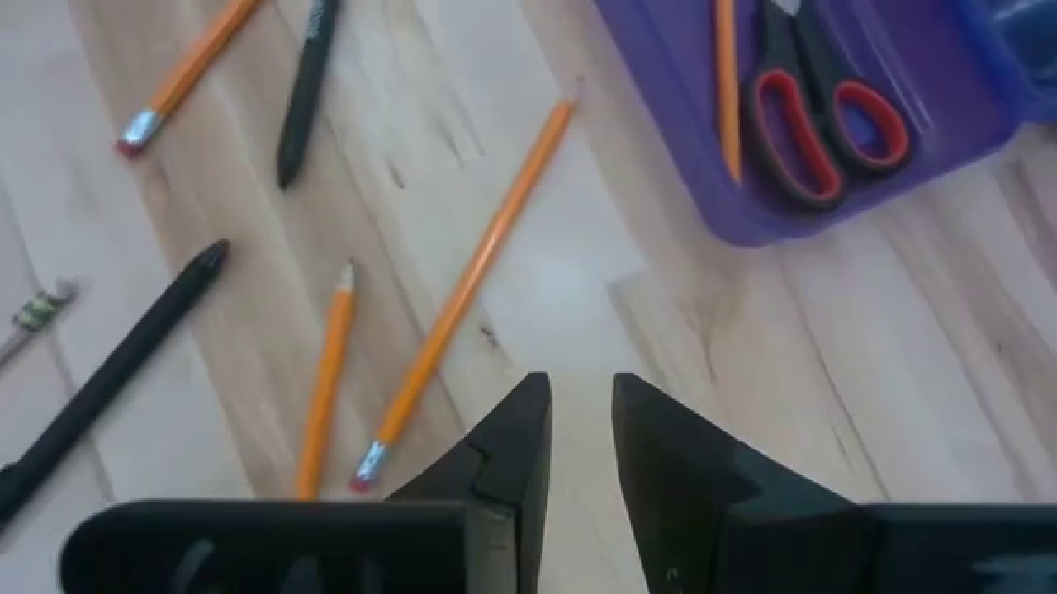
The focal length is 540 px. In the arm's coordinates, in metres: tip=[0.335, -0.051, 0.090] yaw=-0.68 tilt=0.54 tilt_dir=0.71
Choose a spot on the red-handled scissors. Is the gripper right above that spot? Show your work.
Red-handled scissors: at (823, 113)
Spot straight below the gripper: (529, 392)
Error right in the image ≈ 0.130 m
Error up in the image ≈ 0.122 m
Image right, in the arm's axes = (cos(yaw), sin(yaw)) = (cos(-0.68), sin(-0.68)) = (0.778, -0.629)
Image up, in the arm's axes = (-sin(yaw), cos(yaw)) = (0.629, 0.778)
Move = error right * image right + error up * image up = 0.130 * (0.778, -0.629) + 0.122 * (0.629, 0.778) = (0.178, 0.013) m
New position = tip + move = (0.335, -0.051) + (0.178, 0.013) = (0.513, -0.038) m
Length of the move = sqrt(0.178^2 + 0.013^2) = 0.178 m
Lined up (within 0.02 m)? 0.178 >= 0.02, so no
